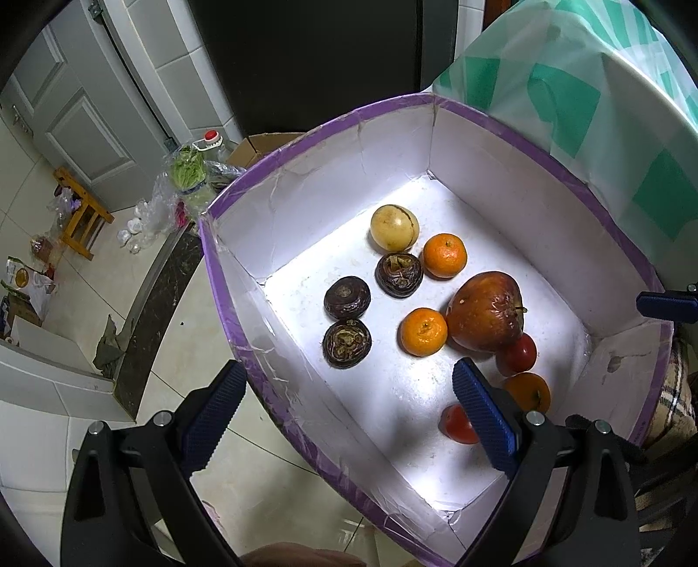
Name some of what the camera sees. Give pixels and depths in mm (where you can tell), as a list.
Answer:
- pale tiled floor (188,349): 708 mm
- grey door (74,114)
- small wooden stool (81,214)

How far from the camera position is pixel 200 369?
2.240 feet

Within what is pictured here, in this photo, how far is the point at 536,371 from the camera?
19.5 cm

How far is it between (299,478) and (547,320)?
24.50 inches

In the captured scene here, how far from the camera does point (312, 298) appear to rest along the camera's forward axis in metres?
0.243

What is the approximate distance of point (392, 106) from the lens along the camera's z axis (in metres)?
0.196

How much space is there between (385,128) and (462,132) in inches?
2.92

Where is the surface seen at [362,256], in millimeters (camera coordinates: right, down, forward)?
(12, -32, 255)

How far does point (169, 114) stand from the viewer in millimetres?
595

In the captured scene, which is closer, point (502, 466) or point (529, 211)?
point (502, 466)

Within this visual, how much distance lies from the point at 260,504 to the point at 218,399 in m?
0.694

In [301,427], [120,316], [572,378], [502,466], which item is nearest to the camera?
[502,466]

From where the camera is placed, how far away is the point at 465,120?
0.635 ft

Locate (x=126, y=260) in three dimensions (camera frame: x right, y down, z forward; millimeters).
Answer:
(-1001, -130, 888)

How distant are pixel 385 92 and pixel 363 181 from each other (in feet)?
1.394

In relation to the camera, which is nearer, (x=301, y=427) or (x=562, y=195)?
(x=301, y=427)

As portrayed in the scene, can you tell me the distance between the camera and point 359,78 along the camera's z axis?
0.473 meters

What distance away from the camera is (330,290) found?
8.75 inches
